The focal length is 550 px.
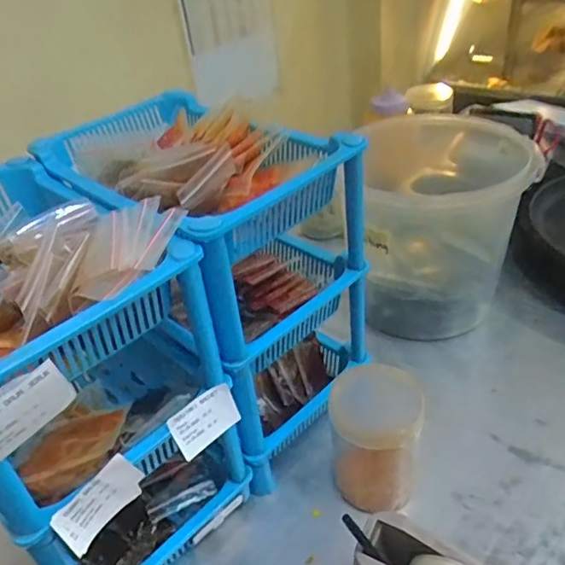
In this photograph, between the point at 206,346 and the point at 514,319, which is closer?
the point at 206,346

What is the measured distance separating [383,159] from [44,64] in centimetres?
53.7

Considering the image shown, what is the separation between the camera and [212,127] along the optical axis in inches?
19.76

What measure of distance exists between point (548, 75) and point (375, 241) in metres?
0.668

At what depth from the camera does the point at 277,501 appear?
0.585 m

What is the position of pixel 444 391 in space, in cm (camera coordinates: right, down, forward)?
(19.9, 13.4, 67.1)

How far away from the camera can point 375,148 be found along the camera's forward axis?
891 mm

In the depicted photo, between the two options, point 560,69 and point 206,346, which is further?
point 560,69

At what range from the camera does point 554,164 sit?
33.43 inches

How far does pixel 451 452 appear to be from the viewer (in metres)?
0.606

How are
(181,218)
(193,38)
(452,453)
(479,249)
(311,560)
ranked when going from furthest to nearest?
1. (193,38)
2. (479,249)
3. (452,453)
4. (311,560)
5. (181,218)

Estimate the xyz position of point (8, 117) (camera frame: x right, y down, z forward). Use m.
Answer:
(-0.393, -0.237, 0.784)

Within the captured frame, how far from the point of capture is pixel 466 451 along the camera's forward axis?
609mm

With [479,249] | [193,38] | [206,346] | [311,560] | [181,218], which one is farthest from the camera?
[193,38]

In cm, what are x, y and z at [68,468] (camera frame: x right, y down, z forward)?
(-17.2, 14.9, 43.9)

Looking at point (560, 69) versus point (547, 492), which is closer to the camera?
point (547, 492)

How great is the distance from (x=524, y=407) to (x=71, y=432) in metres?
0.493

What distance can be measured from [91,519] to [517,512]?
40.7 centimetres

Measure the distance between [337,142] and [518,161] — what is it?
0.351m

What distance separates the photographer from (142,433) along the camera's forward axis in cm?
43.2

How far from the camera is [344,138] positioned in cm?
48.7

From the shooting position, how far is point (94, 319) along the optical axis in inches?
13.76

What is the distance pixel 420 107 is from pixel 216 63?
1.400 ft
